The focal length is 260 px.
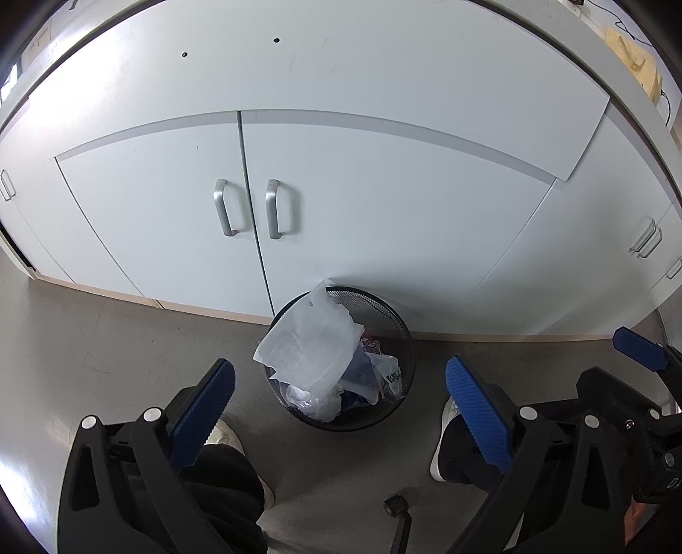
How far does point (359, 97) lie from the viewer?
8.74 inches

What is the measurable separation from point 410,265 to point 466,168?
0.687ft

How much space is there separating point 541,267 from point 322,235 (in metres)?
0.45

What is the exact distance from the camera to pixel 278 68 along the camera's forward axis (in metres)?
0.19

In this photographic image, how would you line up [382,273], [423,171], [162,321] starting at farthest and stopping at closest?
[162,321] > [382,273] > [423,171]

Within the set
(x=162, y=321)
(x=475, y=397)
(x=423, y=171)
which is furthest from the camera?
(x=162, y=321)

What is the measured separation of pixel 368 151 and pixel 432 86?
0.370 ft

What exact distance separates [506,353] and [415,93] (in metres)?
0.82

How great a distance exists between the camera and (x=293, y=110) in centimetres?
24.0

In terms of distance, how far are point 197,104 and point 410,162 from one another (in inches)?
10.52

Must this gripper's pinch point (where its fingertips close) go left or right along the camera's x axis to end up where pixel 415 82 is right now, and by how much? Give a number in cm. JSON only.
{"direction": "right", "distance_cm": 7.5}

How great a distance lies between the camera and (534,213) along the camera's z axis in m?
0.33

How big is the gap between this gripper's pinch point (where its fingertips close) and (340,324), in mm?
322

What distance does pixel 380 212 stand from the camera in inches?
14.39

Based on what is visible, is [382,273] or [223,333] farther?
[223,333]

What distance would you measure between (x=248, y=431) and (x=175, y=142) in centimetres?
62.5

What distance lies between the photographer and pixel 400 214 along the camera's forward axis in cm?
36.5

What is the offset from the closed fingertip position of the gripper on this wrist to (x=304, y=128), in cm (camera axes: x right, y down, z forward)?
(-4.1, -21.1, 13.2)

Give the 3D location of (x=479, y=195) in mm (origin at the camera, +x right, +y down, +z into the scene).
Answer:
(195, -122, 318)

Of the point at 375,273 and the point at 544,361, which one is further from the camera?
the point at 544,361

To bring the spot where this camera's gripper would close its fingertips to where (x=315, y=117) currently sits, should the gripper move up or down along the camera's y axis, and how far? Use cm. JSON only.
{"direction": "up", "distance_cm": 21.7}

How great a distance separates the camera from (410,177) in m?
0.31

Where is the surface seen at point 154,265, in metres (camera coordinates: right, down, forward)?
(-0.429, -0.038, 0.495)

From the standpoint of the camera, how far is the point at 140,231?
1.326ft

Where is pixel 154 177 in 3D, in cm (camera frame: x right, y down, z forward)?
(-28.6, -16.1, 30.5)

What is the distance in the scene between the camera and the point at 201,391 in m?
0.08

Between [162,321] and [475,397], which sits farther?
[162,321]
